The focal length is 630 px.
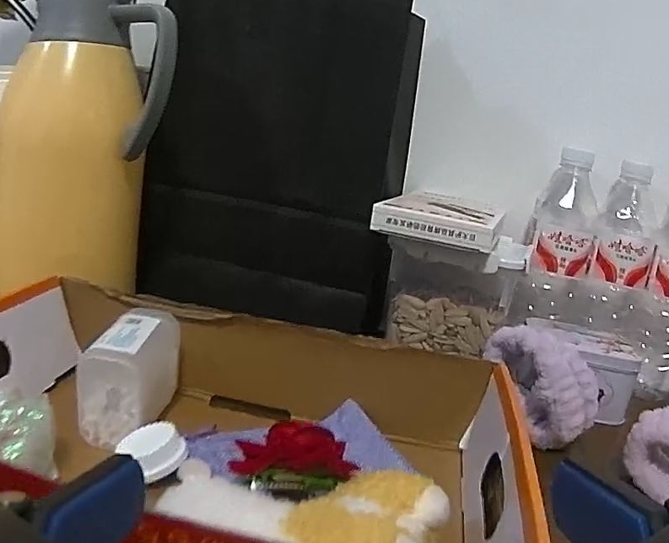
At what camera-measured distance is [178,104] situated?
1.900 ft

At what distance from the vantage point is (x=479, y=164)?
0.617 m

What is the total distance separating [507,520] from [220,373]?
239 mm

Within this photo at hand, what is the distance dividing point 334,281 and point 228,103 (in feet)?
0.634

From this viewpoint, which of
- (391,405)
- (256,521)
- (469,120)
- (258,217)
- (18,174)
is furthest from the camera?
(469,120)

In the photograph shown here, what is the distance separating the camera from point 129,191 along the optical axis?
0.499 m

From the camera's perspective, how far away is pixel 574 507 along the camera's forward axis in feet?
0.385

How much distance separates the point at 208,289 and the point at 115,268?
0.107 metres

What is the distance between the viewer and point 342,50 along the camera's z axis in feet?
1.701

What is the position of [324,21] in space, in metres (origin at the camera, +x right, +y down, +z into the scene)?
(-0.010, -0.220, 0.521)

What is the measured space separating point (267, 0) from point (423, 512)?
18.24 inches

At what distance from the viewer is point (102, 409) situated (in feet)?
1.123

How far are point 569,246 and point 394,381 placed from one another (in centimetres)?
25.2

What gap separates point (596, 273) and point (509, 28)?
25.8cm

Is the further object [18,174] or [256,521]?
[18,174]

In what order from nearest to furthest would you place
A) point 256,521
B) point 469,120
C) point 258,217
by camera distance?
point 256,521, point 258,217, point 469,120

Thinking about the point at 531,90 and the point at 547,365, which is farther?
the point at 531,90

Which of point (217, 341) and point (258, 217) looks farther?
point (258, 217)

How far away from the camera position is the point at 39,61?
44.6 cm

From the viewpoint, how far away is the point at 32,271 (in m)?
0.464

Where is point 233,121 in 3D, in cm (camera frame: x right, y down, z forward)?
(-9.4, -13.9, 56.6)

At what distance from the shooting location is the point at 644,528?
9.0cm

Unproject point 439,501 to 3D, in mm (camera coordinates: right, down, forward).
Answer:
(46, 102, 264)
